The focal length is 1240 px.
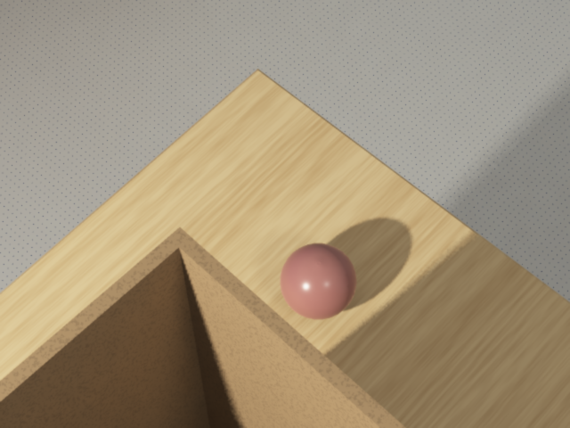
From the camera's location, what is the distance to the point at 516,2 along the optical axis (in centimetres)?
180.8

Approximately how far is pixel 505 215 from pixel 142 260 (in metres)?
1.252

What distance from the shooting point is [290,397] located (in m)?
0.445

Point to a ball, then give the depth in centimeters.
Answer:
[318,281], 62.3 centimeters

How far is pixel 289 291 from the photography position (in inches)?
24.84

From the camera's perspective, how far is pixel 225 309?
43.4 centimetres

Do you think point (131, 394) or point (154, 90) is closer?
point (131, 394)

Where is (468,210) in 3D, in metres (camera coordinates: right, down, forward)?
(0.241, -0.004, 1.633)

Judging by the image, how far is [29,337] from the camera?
650 millimetres

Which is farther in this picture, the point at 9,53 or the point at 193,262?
the point at 9,53

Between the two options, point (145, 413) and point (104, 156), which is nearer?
point (145, 413)

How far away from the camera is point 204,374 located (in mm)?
518

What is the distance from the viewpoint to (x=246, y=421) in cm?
51.8

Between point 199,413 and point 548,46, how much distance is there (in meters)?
1.322

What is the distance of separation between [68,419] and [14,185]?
124.8 cm

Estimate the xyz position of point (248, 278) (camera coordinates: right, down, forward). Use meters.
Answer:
(-0.019, 0.035, 0.666)

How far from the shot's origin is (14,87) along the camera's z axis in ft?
5.702

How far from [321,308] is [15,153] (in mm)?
1131
